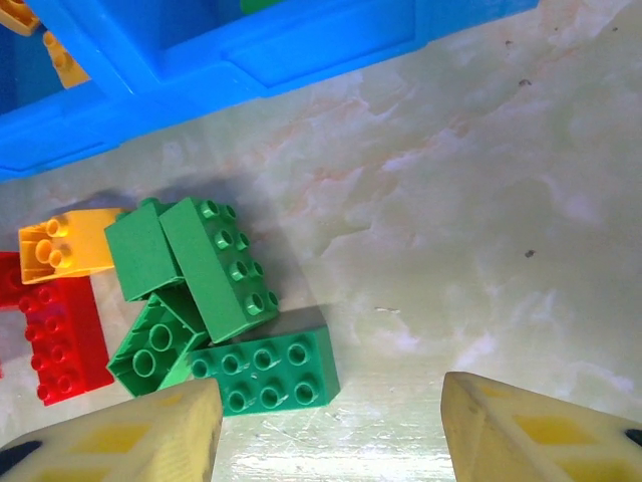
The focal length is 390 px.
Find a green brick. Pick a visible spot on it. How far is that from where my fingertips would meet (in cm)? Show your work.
Where the fingertips would meet: at (331, 394), depth: about 9.3 cm
Green brick: at (224, 278), depth: about 16.6 cm
Ahead = object depth - fingertip depth = 16.6 - 9.3 = 7.3 cm
Right of the fingertips: about -4.4 cm
Down from the fingertips: about -2.1 cm
Straight-line distance = sqrt(ahead^2 + right^2 + down^2) = sqrt(7.3^2 + (-4.4)^2 + (-2.1)^2) = 8.8 cm
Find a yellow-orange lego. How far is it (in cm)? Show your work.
Pixel: (65, 246)
Edge pixels: (68, 212), (77, 276)
Span in pixels = sqrt((77 - 68)^2 + (276 - 212)^2) = 65 px
True span: about 3.3 cm
Distance from the camera = focal length * true span / span in pixels = 390 * 3.3 / 65 = 19.8 cm
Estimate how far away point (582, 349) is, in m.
0.151
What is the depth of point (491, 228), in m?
0.164
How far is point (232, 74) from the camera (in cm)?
15.4
